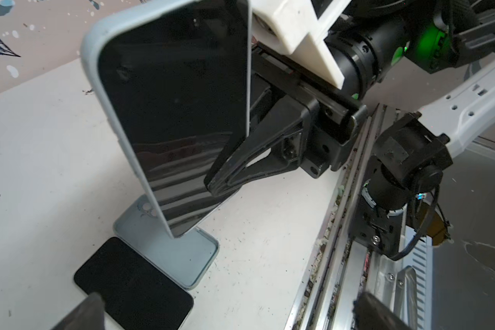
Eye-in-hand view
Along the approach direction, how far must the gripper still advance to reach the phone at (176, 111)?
around 2.1 in
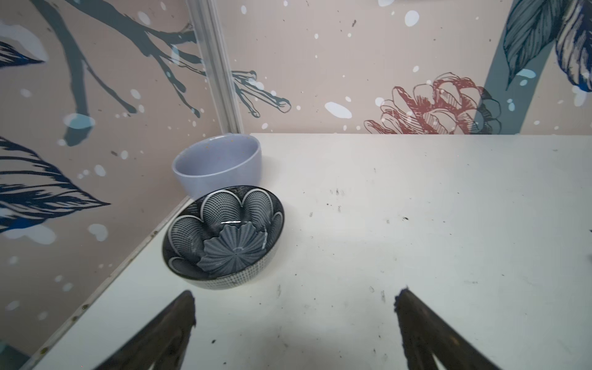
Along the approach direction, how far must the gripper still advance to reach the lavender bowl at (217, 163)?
around 9.9 in
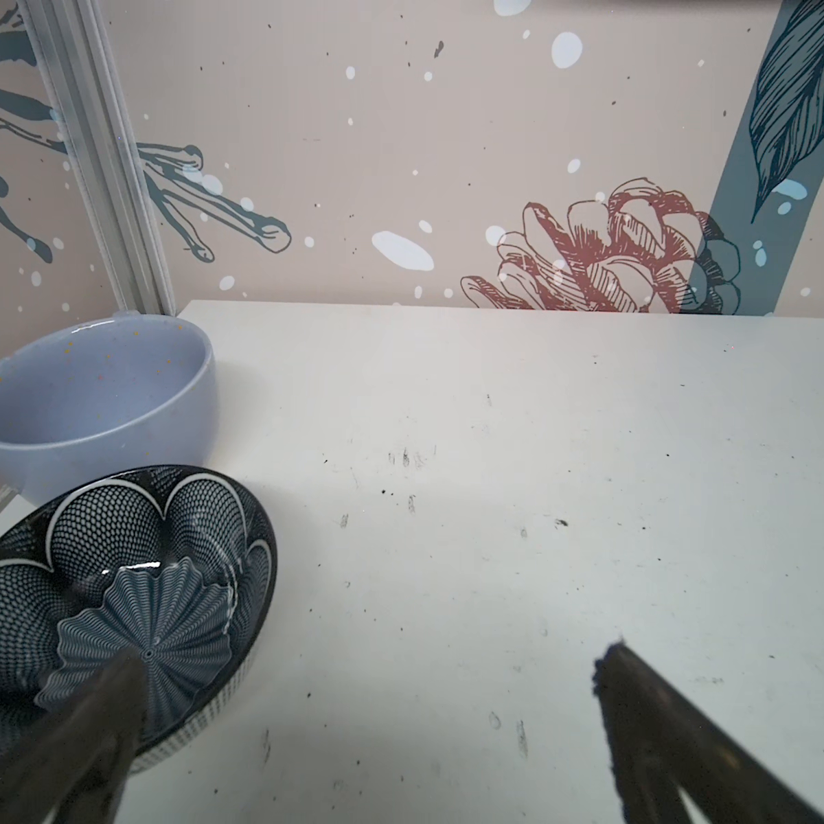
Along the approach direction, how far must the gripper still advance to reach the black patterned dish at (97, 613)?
around 3.1 in
